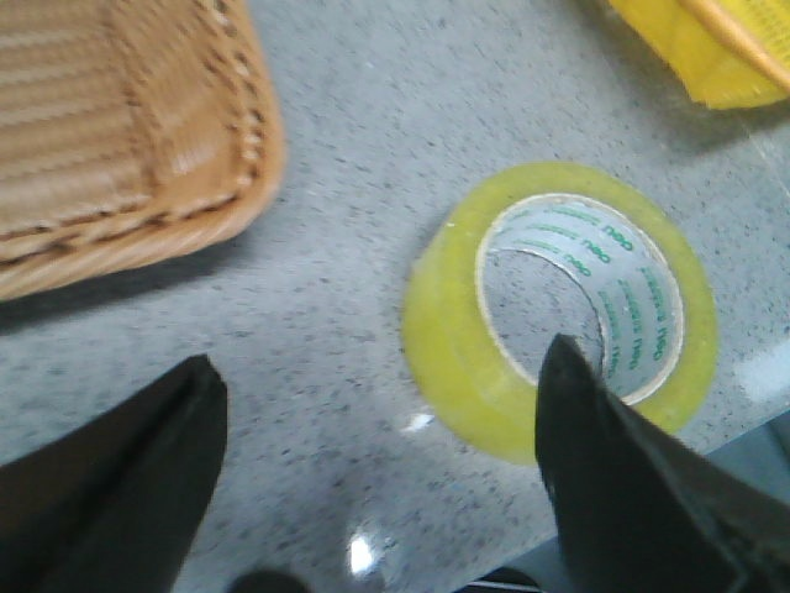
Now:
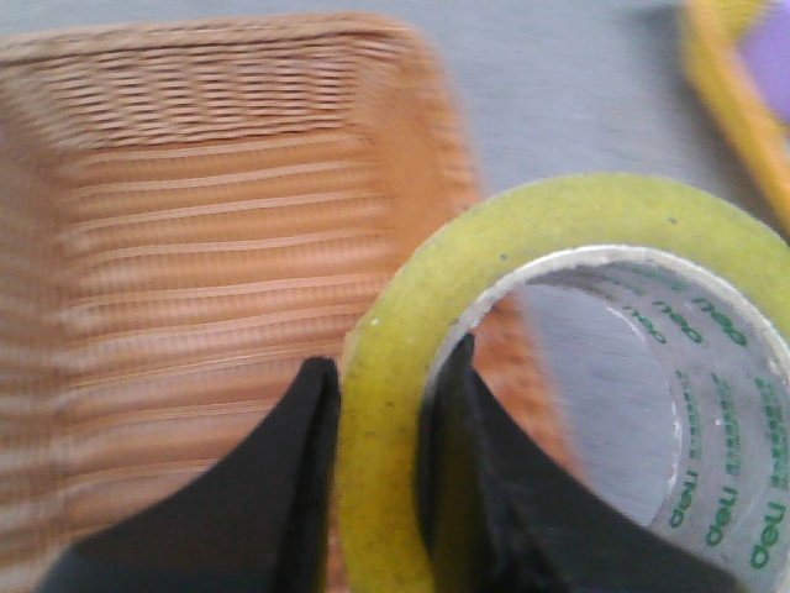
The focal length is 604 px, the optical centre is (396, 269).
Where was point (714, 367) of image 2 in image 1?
moved
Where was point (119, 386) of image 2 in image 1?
out of view
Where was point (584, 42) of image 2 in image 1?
out of view
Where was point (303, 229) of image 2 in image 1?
out of view
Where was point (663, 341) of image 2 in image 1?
moved
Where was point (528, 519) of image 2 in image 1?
on the gripper
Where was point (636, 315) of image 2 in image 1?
moved
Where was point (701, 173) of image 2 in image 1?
out of view
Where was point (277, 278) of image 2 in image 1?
out of view
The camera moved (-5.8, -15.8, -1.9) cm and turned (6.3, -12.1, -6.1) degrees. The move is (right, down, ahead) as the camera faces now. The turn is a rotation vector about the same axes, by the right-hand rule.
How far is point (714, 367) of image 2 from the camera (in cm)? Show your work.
In image 1: it moved, so can't triangulate
Estimated depth ≈ 14.5 cm
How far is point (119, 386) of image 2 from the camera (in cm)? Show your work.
In image 1: out of view, so can't triangulate
Estimated depth ≈ 29.6 cm
